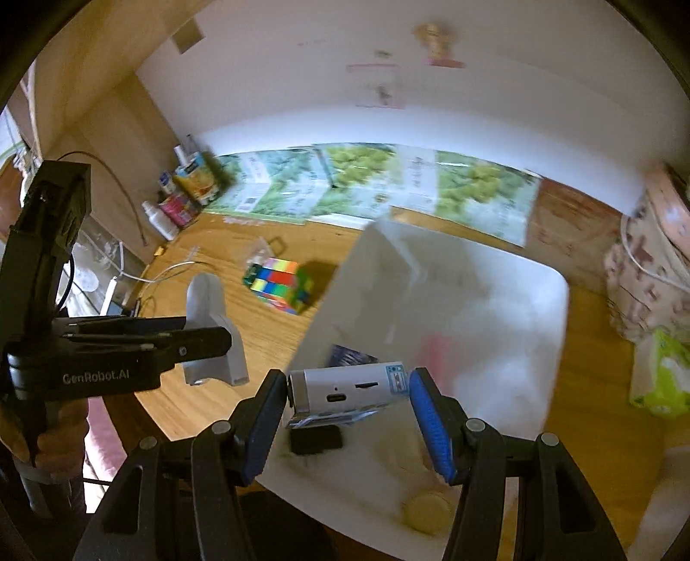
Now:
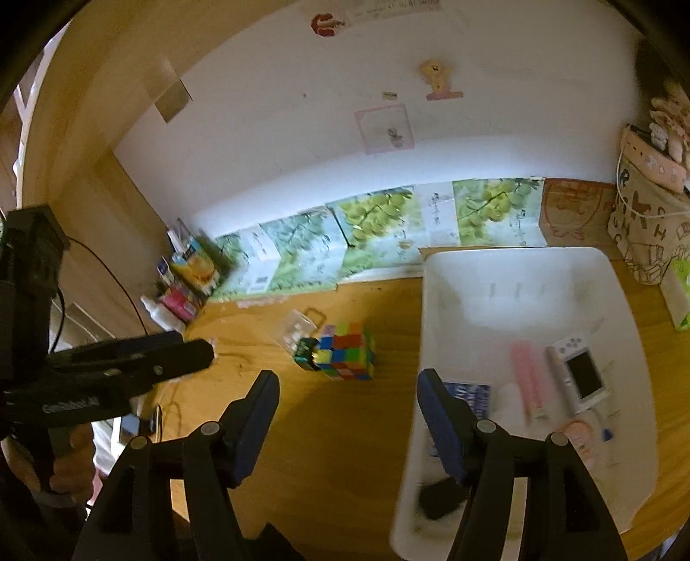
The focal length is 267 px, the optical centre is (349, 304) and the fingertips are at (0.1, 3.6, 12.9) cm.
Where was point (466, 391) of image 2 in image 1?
[354, 358]
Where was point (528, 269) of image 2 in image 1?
[477, 266]
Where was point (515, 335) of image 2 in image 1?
[441, 327]
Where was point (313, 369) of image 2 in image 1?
[252, 292]
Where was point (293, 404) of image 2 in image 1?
[233, 317]
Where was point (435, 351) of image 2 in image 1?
[354, 311]
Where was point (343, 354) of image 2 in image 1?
[273, 288]
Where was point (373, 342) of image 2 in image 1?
[310, 283]
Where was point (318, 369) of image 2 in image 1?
[254, 293]
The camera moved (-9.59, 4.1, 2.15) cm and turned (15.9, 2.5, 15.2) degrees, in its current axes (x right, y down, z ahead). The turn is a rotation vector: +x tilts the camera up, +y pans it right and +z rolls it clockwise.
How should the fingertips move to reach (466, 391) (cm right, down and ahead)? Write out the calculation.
Match in image 1: (354, 358)
Lens distortion: too large to triangulate
Estimated depth ≈ 24.1 cm
Right of the camera ≈ 11.8 cm
Down from the camera ≈ 8.8 cm
Offset = (right, down, depth) − fingertips = (11.8, 8.8, 24.1) − (0.1, 3.6, 12.9) = (11.7, 5.2, 11.2) cm
Would closing now pinch that exact spot? no
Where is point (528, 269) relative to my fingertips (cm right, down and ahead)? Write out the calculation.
Match in image 1: (477, 266)
Lens distortion: too large to triangulate
Estimated depth ≈ 26.8 cm
Right of the camera ≈ 21.8 cm
Down from the camera ≈ -4.3 cm
Offset = (right, down, depth) − fingertips = (21.8, -4.3, 26.8) − (0.1, 3.6, 12.9) = (21.7, -7.9, 13.9) cm
Would closing now pinch that exact spot? no
